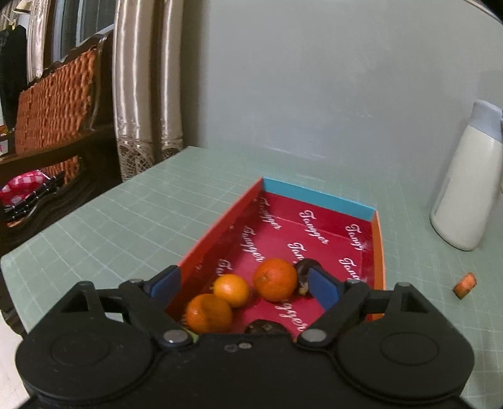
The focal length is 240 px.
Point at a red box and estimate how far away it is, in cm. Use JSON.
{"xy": [379, 249], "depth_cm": 21.5}
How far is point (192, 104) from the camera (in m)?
0.592
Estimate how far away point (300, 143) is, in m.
0.516
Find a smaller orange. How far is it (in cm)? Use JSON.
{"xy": [231, 289], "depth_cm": 19.7}
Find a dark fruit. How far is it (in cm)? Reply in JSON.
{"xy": [264, 327], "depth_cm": 17.3}
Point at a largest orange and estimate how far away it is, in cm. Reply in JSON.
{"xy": [276, 279], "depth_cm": 20.0}
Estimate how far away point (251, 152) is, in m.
0.586
